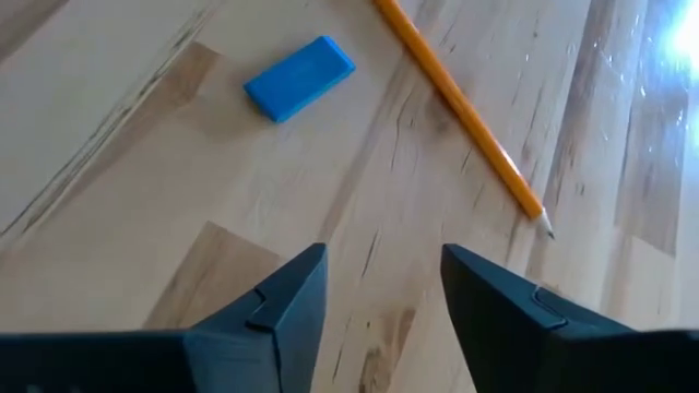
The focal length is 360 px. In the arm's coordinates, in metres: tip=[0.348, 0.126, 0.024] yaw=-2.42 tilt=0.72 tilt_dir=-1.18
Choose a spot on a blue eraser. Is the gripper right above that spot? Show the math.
Blue eraser: pixel (298, 78)
Where the gripper would land: (364, 267)
Gap right in the image ≈ -0.029 m
Gap up in the image ≈ 0.075 m
Image right, in the arm's axes = (cos(yaw), sin(yaw)) = (cos(-2.42), sin(-2.42)) = (-0.751, -0.661)
Image up, in the arm's axes = (-sin(yaw), cos(yaw)) = (0.661, -0.751)
Move = gap right × image right + gap up × image up = -0.029 × (-0.751, -0.661) + 0.075 × (0.661, -0.751) = (0.071, -0.037) m
Goal = tip + move = (0.348, 0.126) + (0.071, -0.037) = (0.419, 0.089) m
Length of the move = √(0.071² + (-0.037)²) = 0.080 m
Lined up (within 0.02 m)? 0.080 ≥ 0.02, so no
